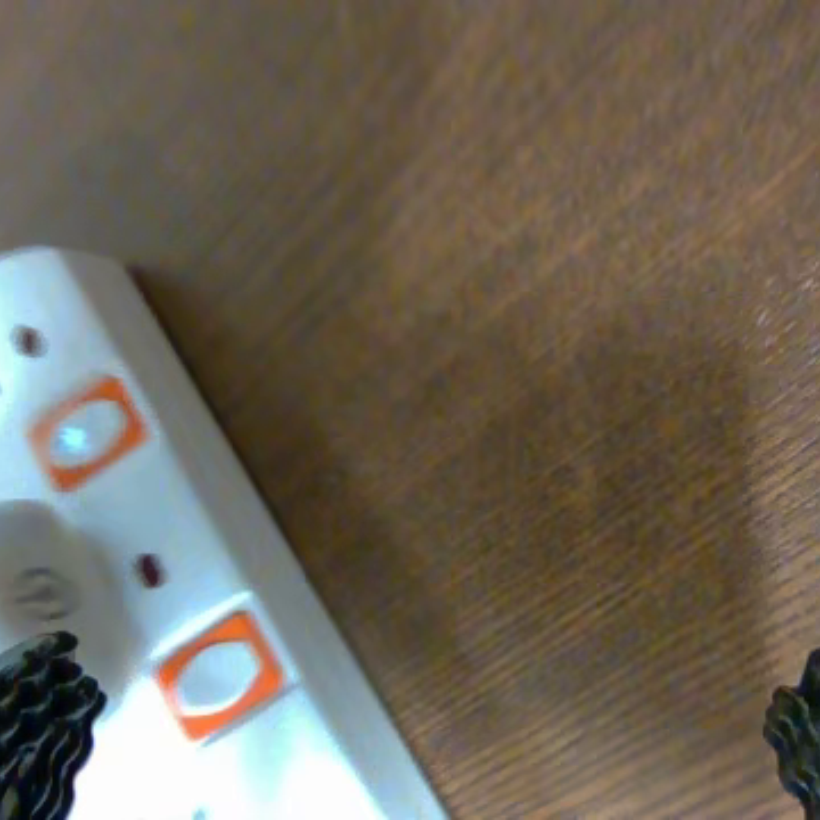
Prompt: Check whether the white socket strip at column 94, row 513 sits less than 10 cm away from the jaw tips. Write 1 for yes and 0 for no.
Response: 1

